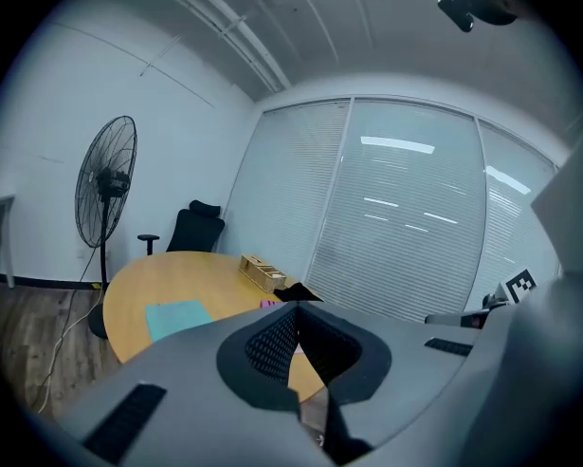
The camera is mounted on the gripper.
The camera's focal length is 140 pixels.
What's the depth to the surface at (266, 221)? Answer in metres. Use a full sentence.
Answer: The z-distance from the camera to the surface at (266, 221) is 1.20 m.
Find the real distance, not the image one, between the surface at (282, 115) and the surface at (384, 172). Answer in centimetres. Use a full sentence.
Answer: The straight-line distance between the surface at (282, 115) and the surface at (384, 172) is 123 cm.
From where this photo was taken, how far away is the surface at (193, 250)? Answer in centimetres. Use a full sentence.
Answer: From where the picture was taken, the surface at (193, 250) is about 124 cm away.
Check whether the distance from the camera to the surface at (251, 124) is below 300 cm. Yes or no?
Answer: yes
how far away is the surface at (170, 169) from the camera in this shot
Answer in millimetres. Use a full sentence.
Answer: The distance between the lens and the surface at (170, 169) is 1055 mm.
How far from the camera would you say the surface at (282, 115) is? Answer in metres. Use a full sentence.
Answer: The z-distance from the camera to the surface at (282, 115) is 1.29 m.
